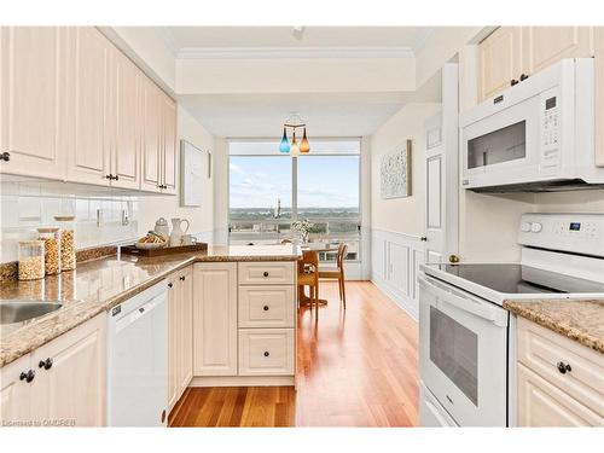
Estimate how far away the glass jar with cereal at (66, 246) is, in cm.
219.3
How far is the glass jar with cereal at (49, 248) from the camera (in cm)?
202.7
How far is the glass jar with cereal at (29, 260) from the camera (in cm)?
187.6
